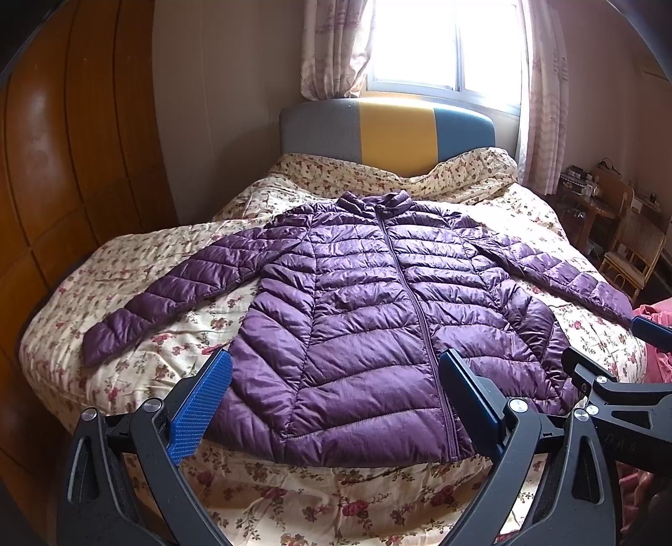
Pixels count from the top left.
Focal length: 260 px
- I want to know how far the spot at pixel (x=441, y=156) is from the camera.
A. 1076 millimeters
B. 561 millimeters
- A
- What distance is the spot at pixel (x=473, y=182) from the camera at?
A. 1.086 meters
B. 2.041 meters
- A
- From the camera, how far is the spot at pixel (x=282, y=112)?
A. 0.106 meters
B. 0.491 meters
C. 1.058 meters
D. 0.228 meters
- C
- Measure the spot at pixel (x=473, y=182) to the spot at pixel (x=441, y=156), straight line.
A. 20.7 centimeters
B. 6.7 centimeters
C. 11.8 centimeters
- A
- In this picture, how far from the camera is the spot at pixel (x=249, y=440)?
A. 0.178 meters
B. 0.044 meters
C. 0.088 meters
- A
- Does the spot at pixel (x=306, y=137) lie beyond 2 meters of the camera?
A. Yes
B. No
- B
